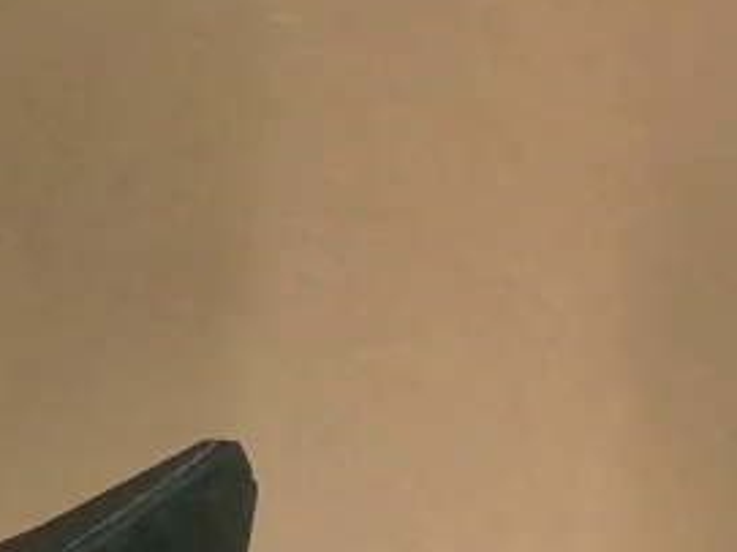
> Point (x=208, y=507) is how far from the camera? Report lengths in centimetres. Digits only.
13.7
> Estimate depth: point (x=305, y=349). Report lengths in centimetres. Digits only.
33.9
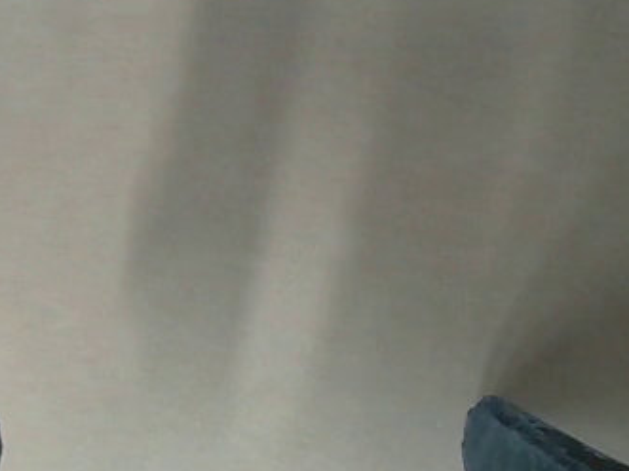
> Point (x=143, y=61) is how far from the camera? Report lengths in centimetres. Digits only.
18.5
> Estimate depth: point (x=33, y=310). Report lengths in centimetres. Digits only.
21.7
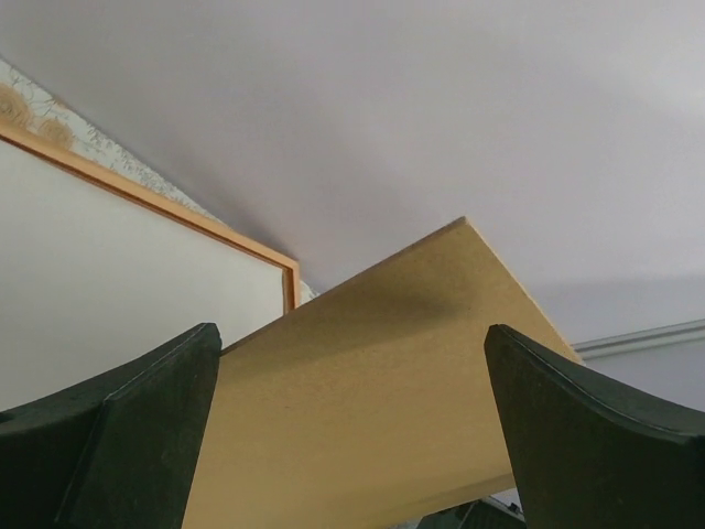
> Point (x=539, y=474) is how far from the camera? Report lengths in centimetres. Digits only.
10.5
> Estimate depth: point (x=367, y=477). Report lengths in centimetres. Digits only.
21.0
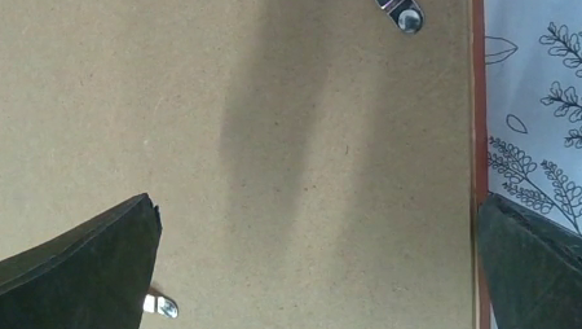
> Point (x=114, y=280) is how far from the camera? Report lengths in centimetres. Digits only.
12.1
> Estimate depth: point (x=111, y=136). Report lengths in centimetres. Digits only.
21.4
